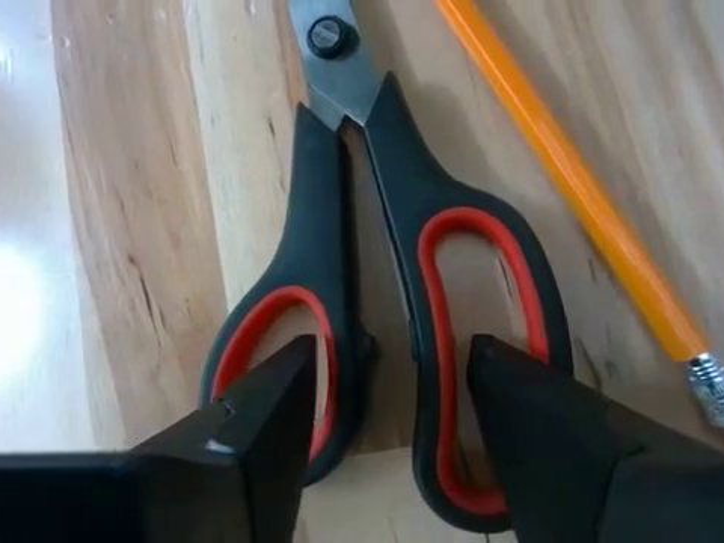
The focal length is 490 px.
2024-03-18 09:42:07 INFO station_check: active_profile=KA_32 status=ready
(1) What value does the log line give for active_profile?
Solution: KA_32
(2) Camera distance of the scissors near (427, 213) (centimetres)?
Solution: 10.4 cm
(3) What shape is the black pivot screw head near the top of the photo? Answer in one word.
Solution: Round
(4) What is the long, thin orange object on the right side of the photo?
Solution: It is a pencil.
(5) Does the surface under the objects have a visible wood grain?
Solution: Yes, wood grain is visible on the surface.
